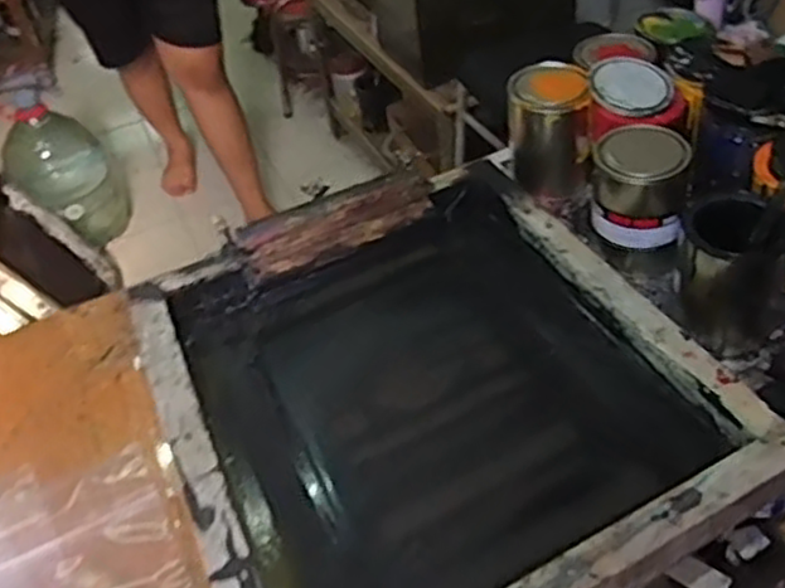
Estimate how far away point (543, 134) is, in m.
1.060
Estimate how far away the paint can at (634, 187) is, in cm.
98.0
